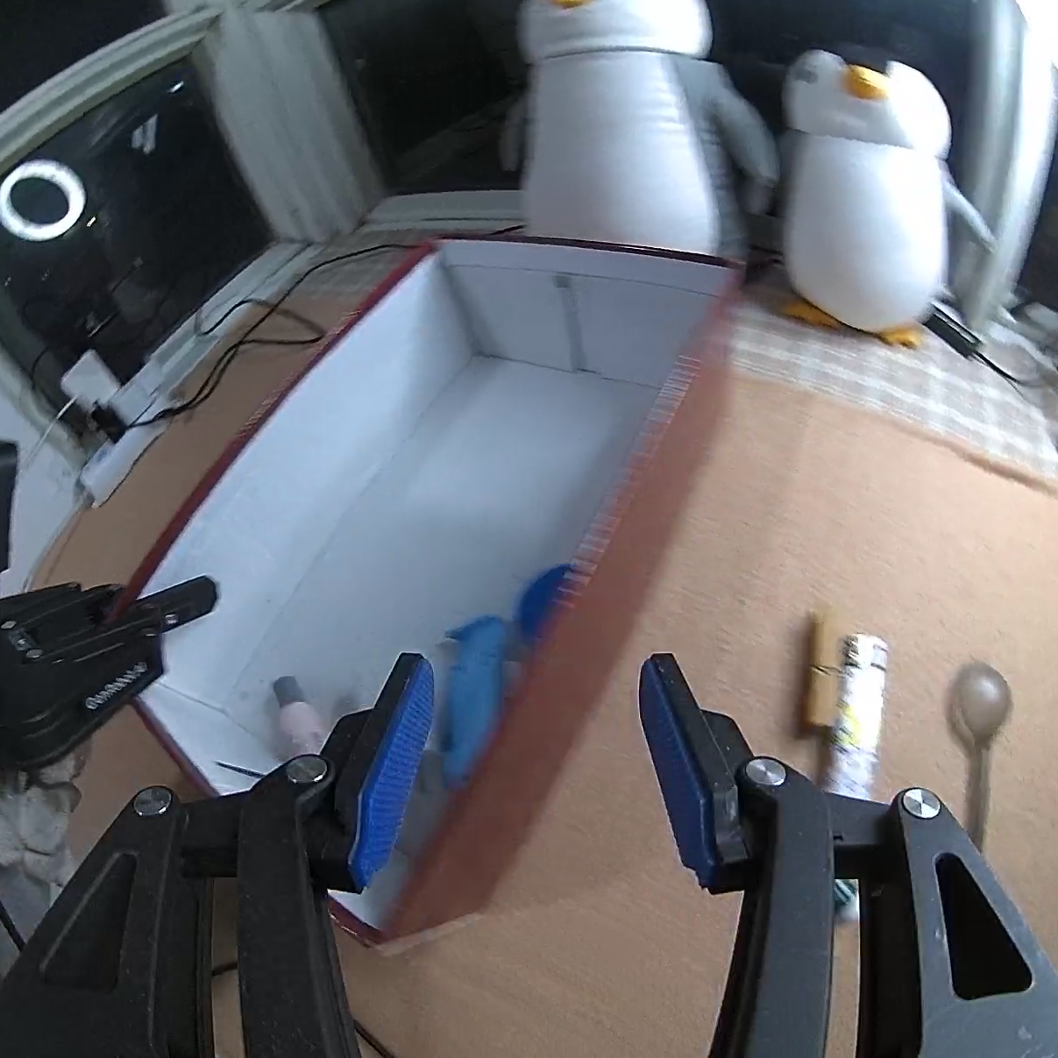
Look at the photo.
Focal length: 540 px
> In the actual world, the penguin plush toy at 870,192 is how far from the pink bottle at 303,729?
0.445 metres
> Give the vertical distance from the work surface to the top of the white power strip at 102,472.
0.026 metres
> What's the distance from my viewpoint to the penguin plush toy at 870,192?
0.240 metres
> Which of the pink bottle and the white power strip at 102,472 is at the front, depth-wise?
The pink bottle
